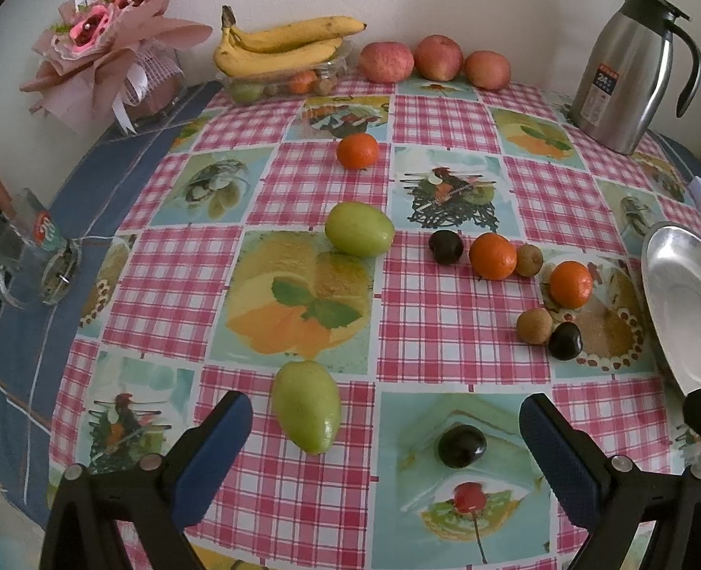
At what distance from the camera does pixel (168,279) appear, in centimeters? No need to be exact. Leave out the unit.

24

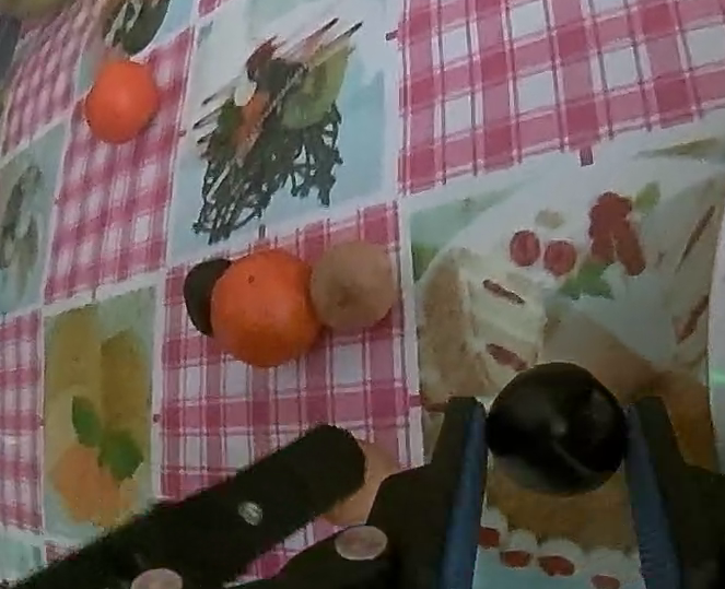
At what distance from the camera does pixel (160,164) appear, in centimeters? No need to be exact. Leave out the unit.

29

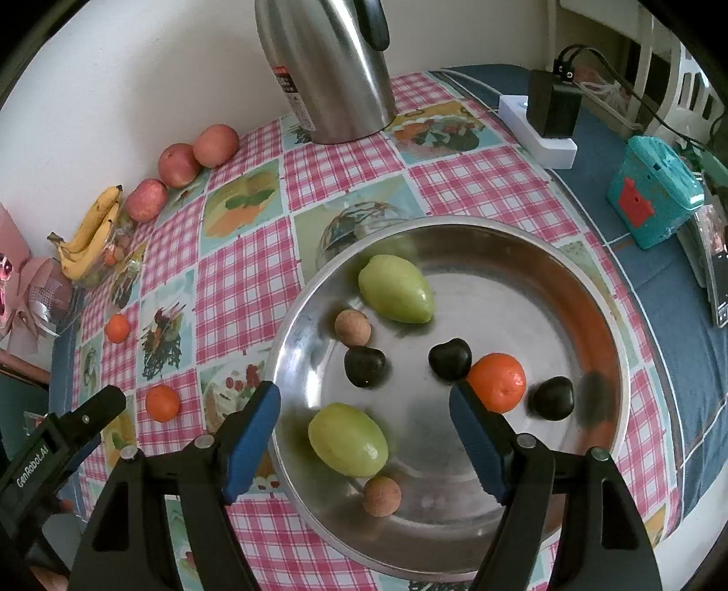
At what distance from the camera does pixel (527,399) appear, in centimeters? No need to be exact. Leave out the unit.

15

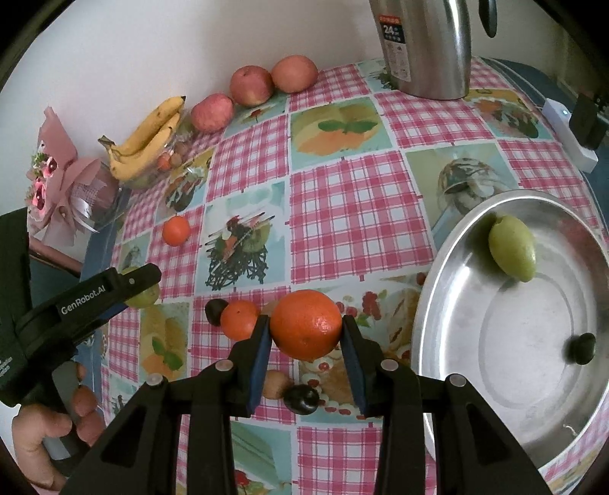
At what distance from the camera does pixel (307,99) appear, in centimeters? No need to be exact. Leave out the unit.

28

